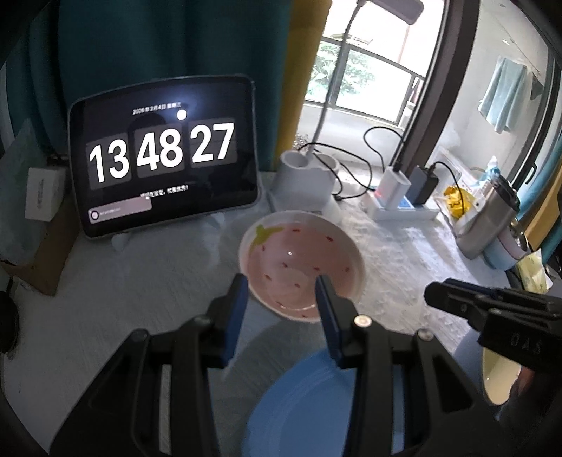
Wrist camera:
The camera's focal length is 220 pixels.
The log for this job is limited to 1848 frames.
What's the distance to the black tablet clock at 165,155 from the camera position (centimetres)? No need to be exact. Tell me briefly. Answer: Depth: 22 centimetres.
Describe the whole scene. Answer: A pink bowl sits on a light grey surface near a window, with a dark screen showing large white digits behind it. Black gripper fingers reach in from the bottom of the picture, with a round blue item between them. Cables, a power strip and assorted household items are crowded along the right side.
Which is the far one, point 151,290 or the pink strawberry-patterned ceramic bowl at 299,260? Answer in a sentence. Answer: The pink strawberry-patterned ceramic bowl at 299,260 is deeper.
Measured from the camera, is point 292,329 farther than point 228,260? (yes/no) Answer: No.
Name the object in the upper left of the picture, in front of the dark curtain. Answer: It is a black tablet-like screen displaying a digital clock.
What's the depth of point 361,69 in this frame (centimetres)? No need to be exact. Tell me briefly. Answer: Estimated at 141 centimetres.
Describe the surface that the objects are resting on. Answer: The objects are on a light grey tabletop with a speckled look.
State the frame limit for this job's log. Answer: 1848 frames
